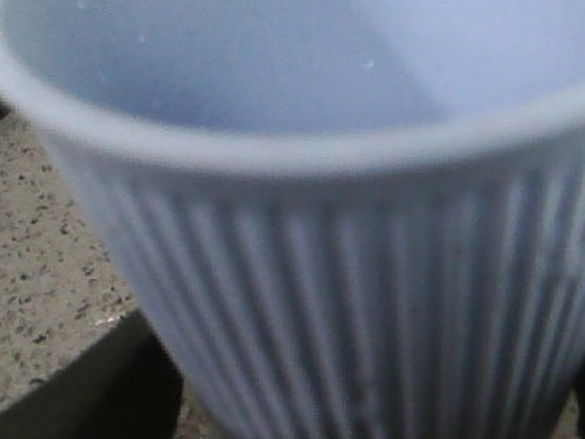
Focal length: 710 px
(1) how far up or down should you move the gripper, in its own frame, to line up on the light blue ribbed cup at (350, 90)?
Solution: 3.7cm up
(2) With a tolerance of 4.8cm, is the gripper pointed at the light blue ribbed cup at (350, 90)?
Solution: yes
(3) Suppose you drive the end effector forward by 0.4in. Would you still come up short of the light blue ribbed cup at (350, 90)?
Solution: yes
